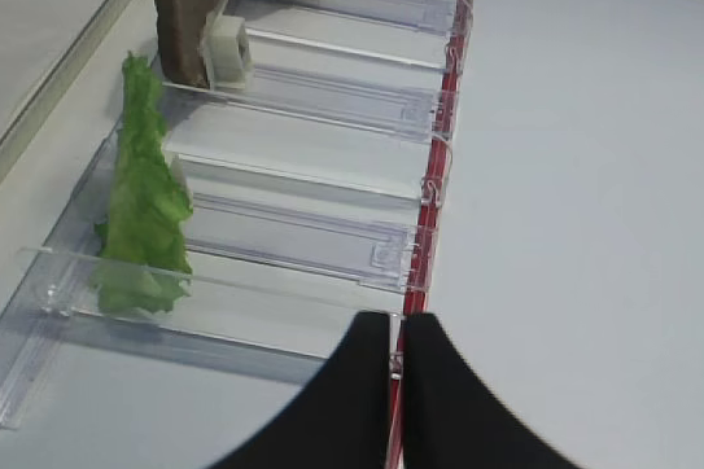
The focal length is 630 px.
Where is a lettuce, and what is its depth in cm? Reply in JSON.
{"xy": [148, 209], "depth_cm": 26.2}
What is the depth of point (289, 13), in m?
0.451
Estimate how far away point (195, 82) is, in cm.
35.9
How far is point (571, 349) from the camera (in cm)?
31.9
